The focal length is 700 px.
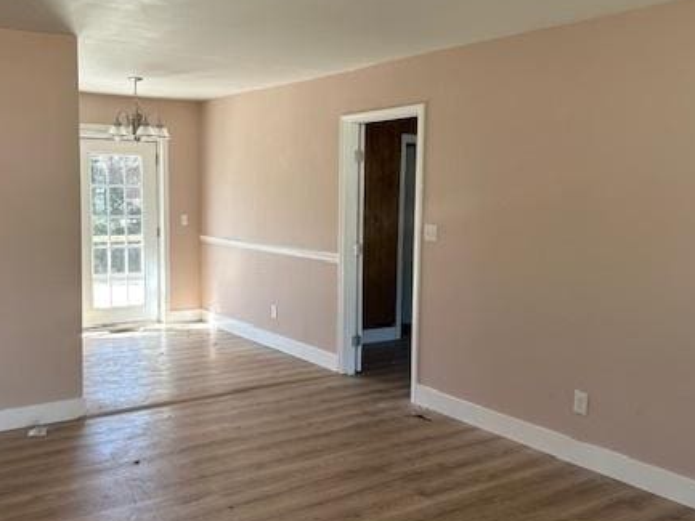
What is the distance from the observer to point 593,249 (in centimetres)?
383

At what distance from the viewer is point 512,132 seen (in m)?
4.21

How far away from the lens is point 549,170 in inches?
159

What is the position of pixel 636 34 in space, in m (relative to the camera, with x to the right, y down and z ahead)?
(1.42, -1.12, 3.59)

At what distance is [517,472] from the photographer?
380 cm

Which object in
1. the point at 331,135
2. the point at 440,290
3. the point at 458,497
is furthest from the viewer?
the point at 331,135

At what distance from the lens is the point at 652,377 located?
3610mm

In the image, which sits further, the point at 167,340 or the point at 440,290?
the point at 167,340

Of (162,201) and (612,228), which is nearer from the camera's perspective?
(612,228)

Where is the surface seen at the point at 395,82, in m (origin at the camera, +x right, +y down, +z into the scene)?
(0.33, -1.26, 4.99)

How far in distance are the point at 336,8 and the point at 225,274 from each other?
14.0ft

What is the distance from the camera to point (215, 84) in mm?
6139

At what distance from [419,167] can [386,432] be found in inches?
69.5

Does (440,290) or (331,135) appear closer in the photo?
(440,290)

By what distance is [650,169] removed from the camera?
140 inches

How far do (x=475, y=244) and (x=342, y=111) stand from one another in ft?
5.64

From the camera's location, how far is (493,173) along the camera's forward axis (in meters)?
4.34

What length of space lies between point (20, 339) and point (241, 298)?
10.1 feet

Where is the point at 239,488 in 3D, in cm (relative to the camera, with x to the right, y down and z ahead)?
(-54, 113, 344)

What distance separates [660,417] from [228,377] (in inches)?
122

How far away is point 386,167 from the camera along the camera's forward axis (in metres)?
6.90

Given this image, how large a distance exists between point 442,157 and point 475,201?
0.41 m

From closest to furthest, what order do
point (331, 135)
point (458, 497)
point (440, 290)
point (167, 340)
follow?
point (458, 497) → point (440, 290) → point (331, 135) → point (167, 340)
